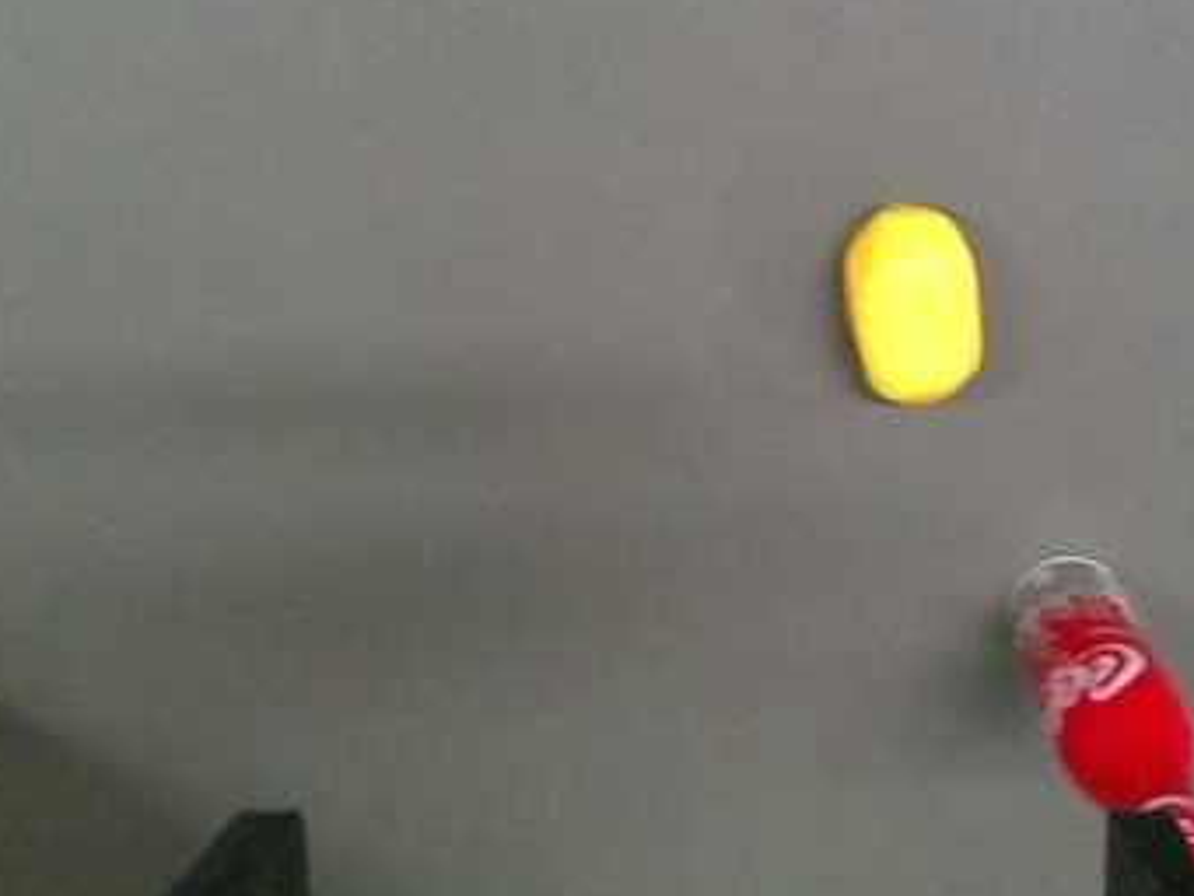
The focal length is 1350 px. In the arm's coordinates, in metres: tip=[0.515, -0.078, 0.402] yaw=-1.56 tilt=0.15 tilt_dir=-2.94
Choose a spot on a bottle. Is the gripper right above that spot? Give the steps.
Bottle: at (1122, 722)
Spot straight below the gripper: (727, 230)
Error right in the picture ~ 0.136 m
Error up in the picture ~ -0.158 m
Picture right, in the arm's axes = (cos(yaw), sin(yaw)) = (cos(-1.56), sin(-1.56)) = (0.011, -1.000)
Picture up, in the arm's axes = (-sin(yaw), cos(yaw)) = (1.000, 0.011)
Move = error right * picture right + error up * picture up = 0.136 * (0.011, -1.000) + (-0.158) * (1.000, 0.011) = (-0.157, -0.138) m
New position = tip + move = (0.515, -0.078) + (-0.157, -0.138) = (0.358, -0.216) m
Length of the move = sqrt((-0.157)**2 + (-0.138)**2) = 0.209 m
Lined up (within 0.02 m)? 0.209 >= 0.02, so no
